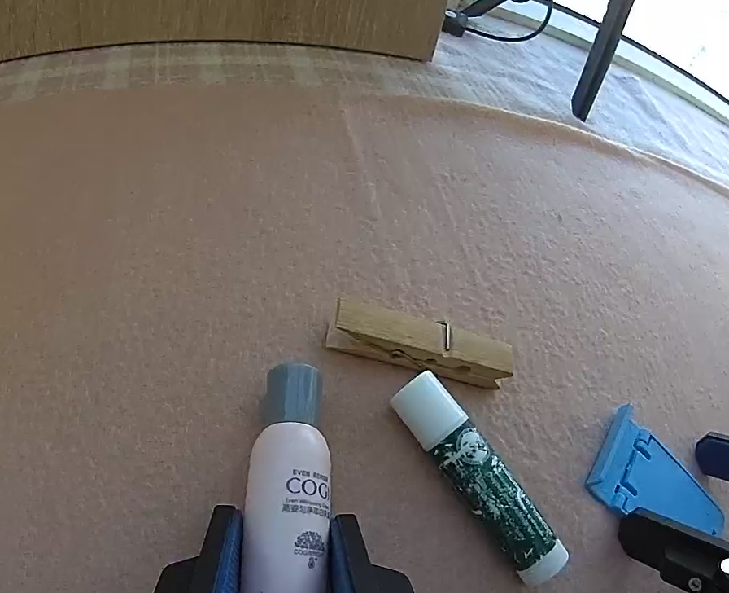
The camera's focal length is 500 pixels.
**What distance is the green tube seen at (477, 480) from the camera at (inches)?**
5.0 inches

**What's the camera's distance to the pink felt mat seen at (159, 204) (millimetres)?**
168 millimetres

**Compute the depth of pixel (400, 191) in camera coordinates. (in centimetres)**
20.5 centimetres

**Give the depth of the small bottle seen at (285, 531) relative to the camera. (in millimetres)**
101 millimetres

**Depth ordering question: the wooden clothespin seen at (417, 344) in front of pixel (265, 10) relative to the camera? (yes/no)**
yes

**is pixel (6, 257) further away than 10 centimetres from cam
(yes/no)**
yes

